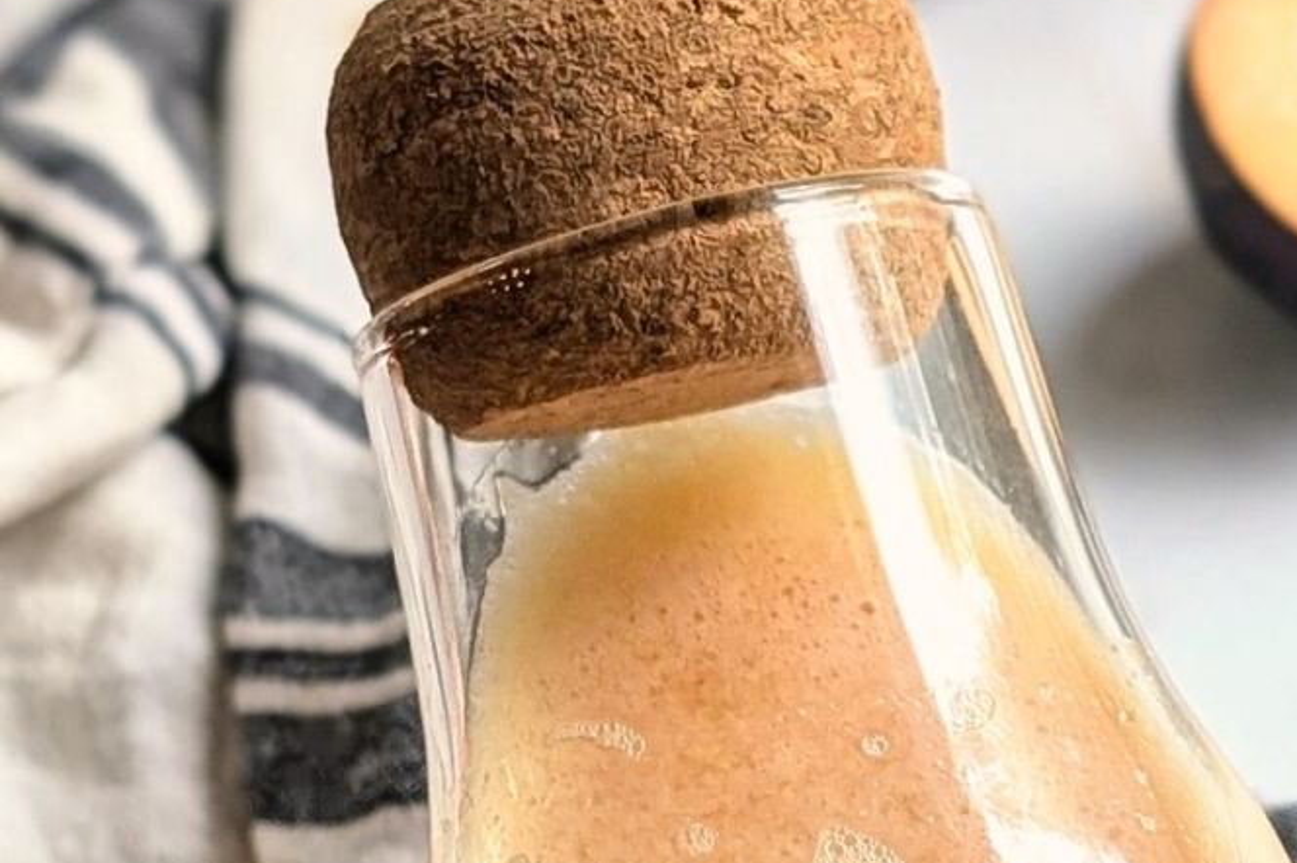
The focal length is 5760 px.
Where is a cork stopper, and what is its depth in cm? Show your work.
Location: (622, 147)
Endpoints: (364, 272), (919, 45)
Size in pixels = √((919 - 364)² + (272 - 45)²) = 600 px
True size ≈ 4.4 cm
Distance from the camera = focal length × true size / size in pixels = 5760 × 4.4 / 600 = 42.2 cm
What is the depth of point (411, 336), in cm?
43.0
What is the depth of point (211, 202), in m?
0.60
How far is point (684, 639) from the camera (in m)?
0.42
